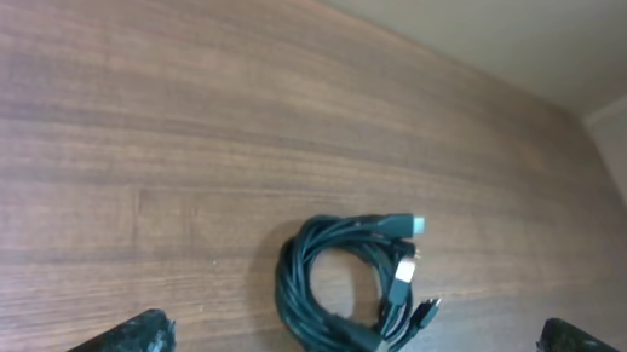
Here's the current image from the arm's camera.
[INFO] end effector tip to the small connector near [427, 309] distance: 20.8 cm
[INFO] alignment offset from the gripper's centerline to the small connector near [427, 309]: 5.0 cm to the right; 13.1 cm down
